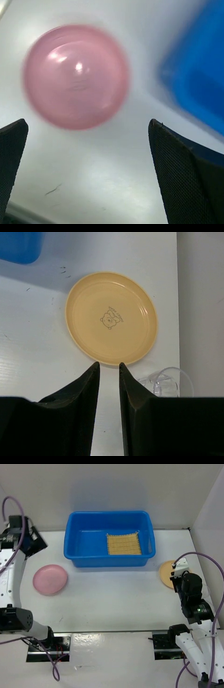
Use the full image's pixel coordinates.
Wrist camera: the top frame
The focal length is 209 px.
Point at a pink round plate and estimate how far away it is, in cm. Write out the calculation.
Position in the image: (76, 75)
Opposite edges: (23, 77), (129, 77)
Size in pixels = 129 - 23 = 106 px
True size ≈ 21.0 cm
Depth = focal length × true size / size in pixels = 209 × 21.0 / 106 = 41.4 cm
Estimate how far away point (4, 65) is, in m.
0.393
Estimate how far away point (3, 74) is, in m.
0.395
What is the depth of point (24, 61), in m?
0.397
